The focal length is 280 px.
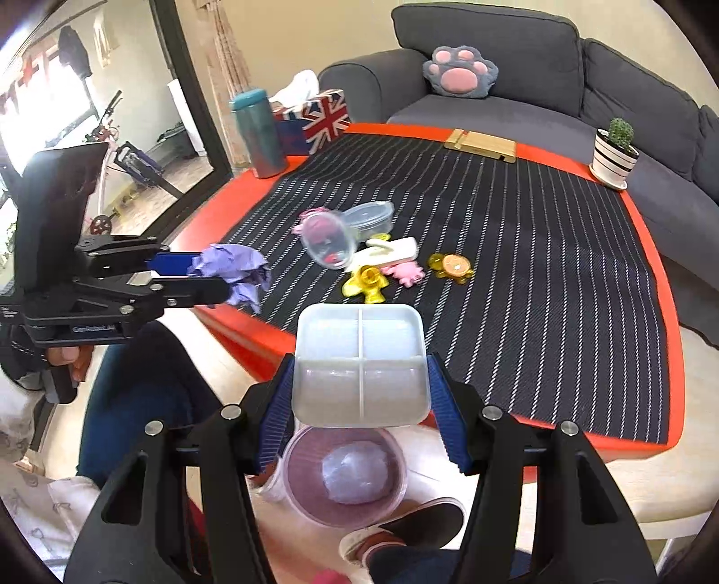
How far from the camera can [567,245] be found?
253mm

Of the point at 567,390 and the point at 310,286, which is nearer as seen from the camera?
the point at 567,390

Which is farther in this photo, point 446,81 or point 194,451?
point 446,81

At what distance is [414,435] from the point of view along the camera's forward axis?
58.2cm

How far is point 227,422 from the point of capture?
0.070 m

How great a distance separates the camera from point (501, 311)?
223 millimetres

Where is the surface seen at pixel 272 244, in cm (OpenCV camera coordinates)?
(-10.5, -5.7, 32.2)

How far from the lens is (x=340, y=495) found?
47.7cm

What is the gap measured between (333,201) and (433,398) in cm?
31.0

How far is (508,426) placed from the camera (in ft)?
0.222

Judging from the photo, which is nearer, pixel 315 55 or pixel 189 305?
pixel 189 305

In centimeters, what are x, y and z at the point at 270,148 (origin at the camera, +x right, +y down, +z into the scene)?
(-15.0, -24.2, 40.8)

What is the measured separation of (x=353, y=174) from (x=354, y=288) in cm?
23.4

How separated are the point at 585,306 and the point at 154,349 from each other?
488 mm

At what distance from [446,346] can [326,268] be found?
143mm

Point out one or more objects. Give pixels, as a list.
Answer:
- clear four-compartment plastic tray (360, 360)

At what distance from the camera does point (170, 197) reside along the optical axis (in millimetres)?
1590

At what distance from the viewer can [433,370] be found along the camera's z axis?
4.19 inches
